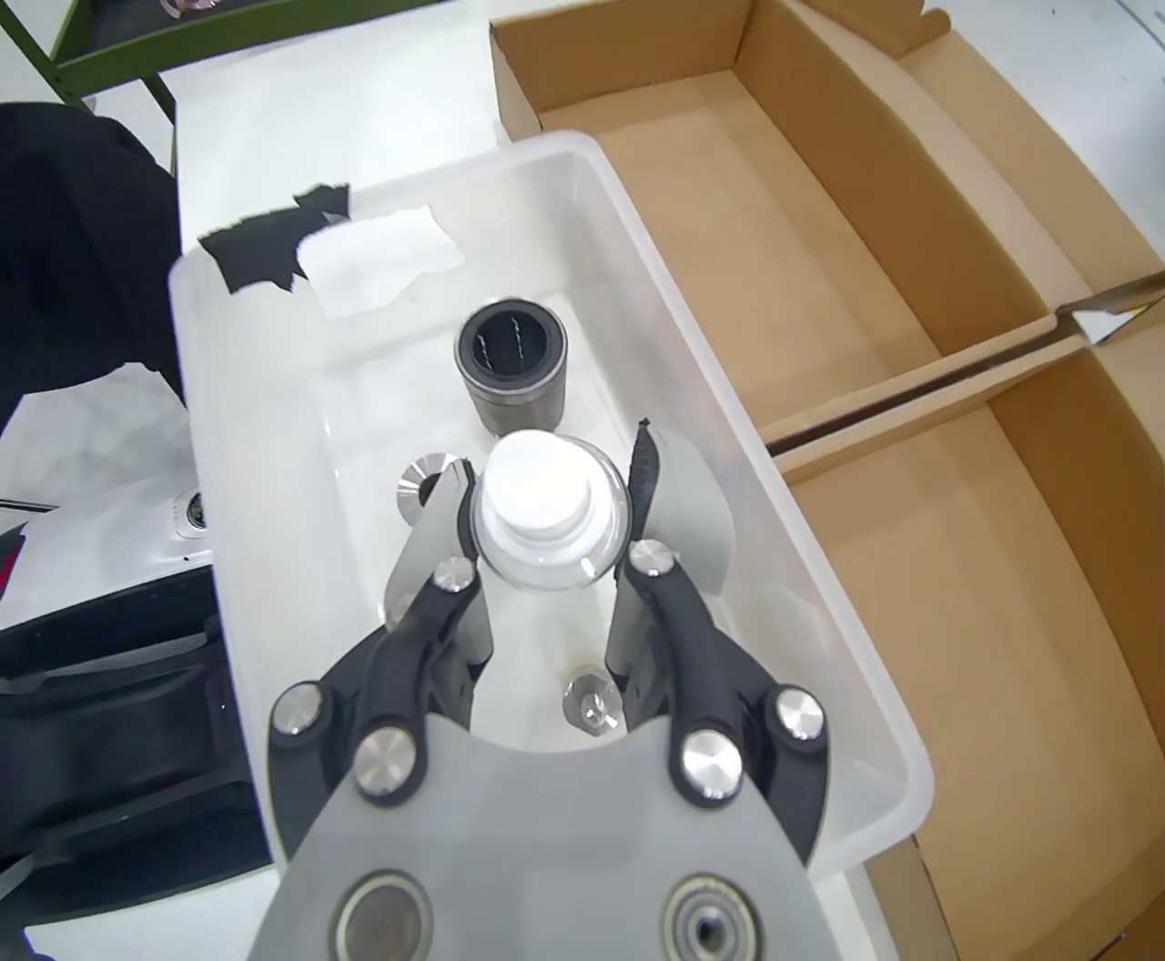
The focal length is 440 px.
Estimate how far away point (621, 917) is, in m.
0.044
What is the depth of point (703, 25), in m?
0.306
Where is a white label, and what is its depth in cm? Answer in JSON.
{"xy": [378, 256], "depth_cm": 22.1}
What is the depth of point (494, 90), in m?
0.342
